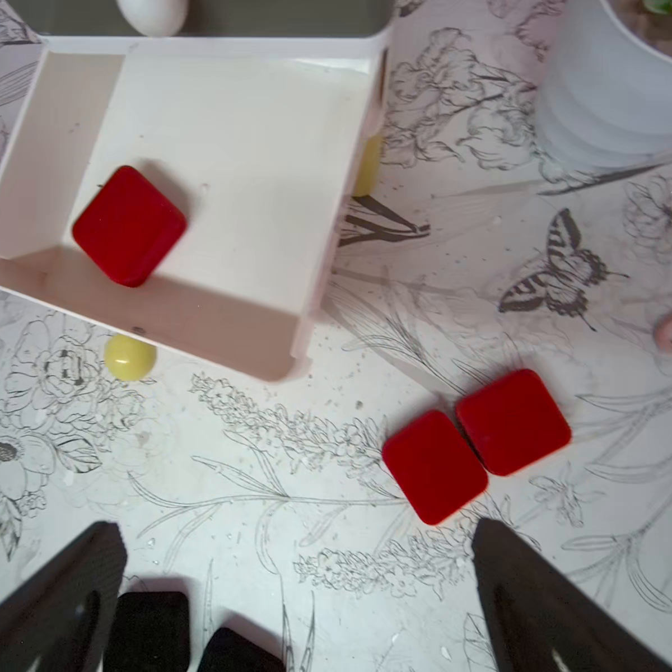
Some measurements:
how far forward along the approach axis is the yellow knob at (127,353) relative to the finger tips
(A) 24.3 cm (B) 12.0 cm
(B) 12.0 cm

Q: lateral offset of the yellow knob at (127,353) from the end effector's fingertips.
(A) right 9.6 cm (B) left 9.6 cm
(B) left 9.6 cm

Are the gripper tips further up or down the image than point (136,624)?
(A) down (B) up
(B) up

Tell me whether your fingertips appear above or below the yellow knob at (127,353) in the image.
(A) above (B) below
(B) below

